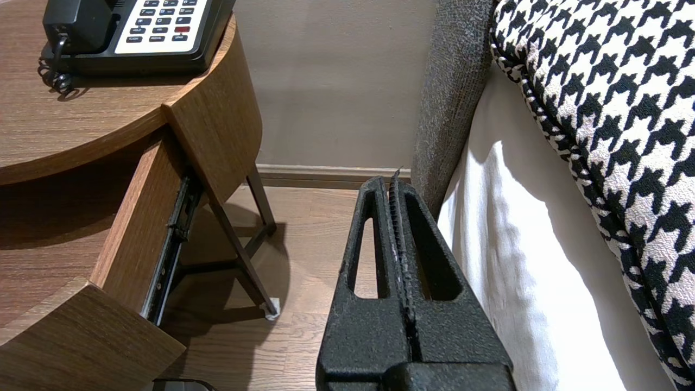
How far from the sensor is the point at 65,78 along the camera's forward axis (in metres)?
0.337

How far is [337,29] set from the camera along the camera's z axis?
68.1cm

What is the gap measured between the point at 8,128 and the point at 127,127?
10.8 centimetres

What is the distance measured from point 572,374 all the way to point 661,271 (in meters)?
0.090

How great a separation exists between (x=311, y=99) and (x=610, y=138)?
0.689 meters

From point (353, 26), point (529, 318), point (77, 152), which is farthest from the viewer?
point (353, 26)

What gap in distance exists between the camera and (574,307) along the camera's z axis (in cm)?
22.8

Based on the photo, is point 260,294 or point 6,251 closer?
point 6,251

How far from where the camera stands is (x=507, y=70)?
0.308 m

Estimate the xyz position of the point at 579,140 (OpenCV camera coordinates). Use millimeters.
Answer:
(147, -38, 224)

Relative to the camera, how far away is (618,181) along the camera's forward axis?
0.194 metres

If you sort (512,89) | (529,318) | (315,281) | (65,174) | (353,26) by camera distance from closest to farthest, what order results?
(529,318) → (512,89) → (65,174) → (353,26) → (315,281)

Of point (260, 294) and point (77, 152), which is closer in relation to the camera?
point (77, 152)

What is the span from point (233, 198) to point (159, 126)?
2.358 feet

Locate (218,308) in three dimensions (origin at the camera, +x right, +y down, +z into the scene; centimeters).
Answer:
(-32.7, 26.6, 85.0)

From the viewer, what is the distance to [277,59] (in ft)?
2.424

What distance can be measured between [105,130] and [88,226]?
0.121 metres

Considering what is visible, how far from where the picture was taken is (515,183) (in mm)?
309

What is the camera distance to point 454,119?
1.459ft

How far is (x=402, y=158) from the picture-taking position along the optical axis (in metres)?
0.965

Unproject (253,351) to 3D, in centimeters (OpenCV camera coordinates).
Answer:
(-22.2, 34.5, 78.8)

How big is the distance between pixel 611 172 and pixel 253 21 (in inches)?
26.57

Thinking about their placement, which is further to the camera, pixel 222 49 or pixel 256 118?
pixel 256 118
